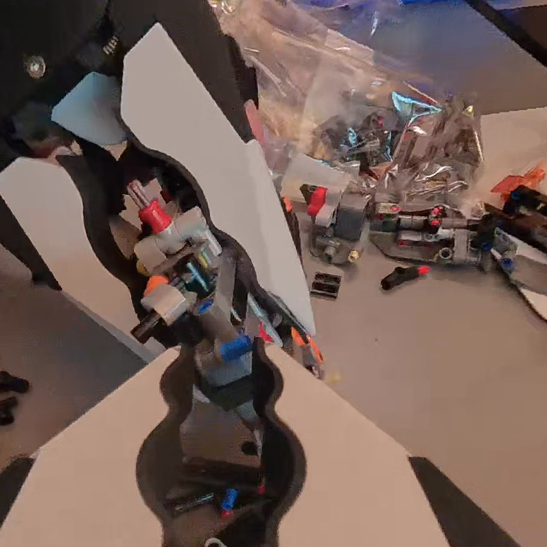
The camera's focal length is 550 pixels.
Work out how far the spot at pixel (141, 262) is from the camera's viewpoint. 7.1 in
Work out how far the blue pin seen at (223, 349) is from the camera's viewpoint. 5.8 in
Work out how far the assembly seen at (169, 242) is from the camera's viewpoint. 7.0 in
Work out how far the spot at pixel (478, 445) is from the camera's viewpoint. 10.5 in
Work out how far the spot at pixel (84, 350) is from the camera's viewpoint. 11.6 in
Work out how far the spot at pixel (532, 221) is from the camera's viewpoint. 15.2 in
